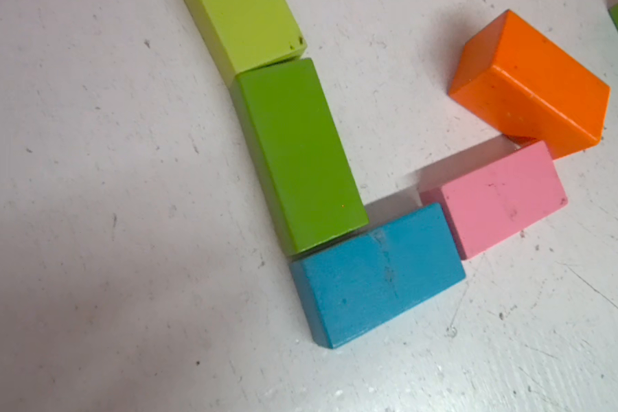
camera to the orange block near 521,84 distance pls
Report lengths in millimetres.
182 millimetres
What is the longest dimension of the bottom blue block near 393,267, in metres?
0.060 metres
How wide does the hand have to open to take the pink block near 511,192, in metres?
0.028 metres
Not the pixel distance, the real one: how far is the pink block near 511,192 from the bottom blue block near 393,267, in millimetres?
62 millimetres
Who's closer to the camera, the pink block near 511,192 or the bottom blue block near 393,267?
the bottom blue block
